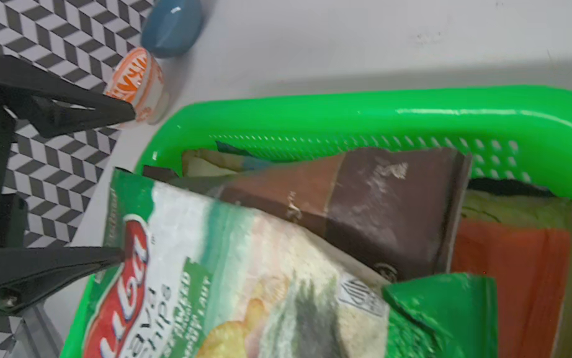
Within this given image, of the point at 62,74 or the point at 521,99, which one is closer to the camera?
the point at 521,99

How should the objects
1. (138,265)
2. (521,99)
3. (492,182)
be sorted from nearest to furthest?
(521,99) < (492,182) < (138,265)

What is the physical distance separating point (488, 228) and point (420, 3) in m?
0.231

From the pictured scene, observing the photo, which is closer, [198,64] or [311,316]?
[311,316]

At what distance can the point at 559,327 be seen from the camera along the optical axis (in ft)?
0.433

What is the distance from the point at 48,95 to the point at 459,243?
256mm

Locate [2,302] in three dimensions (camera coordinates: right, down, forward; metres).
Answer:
(-0.162, 0.066, 0.247)

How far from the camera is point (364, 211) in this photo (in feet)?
0.537

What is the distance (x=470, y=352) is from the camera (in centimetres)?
11.6

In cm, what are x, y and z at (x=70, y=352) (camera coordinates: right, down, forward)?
(-16.2, 12.2, 32.5)

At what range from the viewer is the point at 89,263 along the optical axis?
0.259 m

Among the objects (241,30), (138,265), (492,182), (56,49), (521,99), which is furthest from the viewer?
(56,49)

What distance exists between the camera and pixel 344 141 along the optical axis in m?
0.234

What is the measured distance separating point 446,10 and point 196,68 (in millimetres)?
328

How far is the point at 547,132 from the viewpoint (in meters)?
0.151

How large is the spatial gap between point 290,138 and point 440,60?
0.416 ft

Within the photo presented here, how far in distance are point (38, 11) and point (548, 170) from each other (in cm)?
67.6

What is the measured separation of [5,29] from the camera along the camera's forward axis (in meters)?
0.582

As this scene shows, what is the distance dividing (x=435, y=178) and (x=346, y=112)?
0.079 meters

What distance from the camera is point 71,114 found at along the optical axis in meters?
0.286

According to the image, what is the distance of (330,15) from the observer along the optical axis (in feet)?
1.293

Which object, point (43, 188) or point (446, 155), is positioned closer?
point (446, 155)

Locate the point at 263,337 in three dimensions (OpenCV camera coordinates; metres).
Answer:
(-0.008, 0.058, 0.169)
